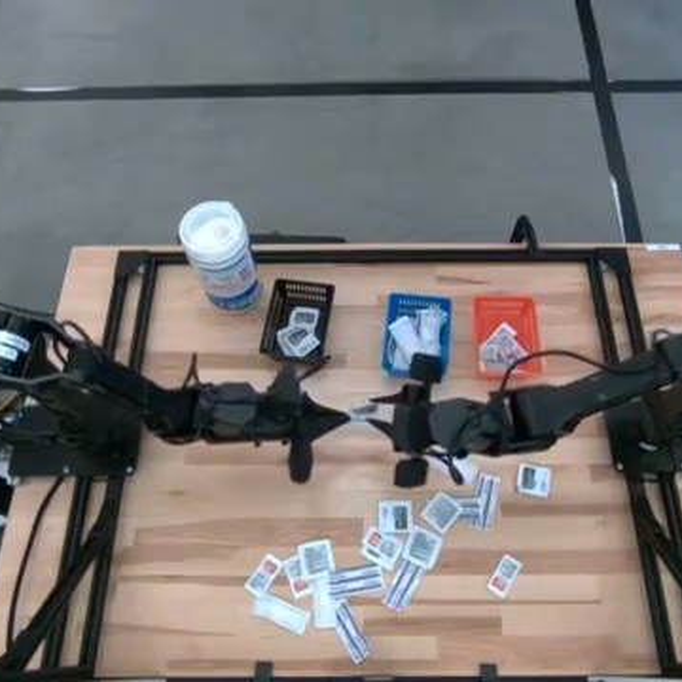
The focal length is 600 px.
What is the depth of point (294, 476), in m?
0.815
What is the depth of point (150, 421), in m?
0.817
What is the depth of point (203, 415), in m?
0.767
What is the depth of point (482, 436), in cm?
73.4
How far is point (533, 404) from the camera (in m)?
0.763
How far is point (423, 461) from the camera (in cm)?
86.0
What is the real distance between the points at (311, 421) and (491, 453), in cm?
25.0
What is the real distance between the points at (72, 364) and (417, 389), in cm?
44.1
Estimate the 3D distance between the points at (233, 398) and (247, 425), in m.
0.077
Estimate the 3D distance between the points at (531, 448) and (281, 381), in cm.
33.8
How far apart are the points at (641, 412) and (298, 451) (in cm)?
52.8
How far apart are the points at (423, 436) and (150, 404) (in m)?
0.367
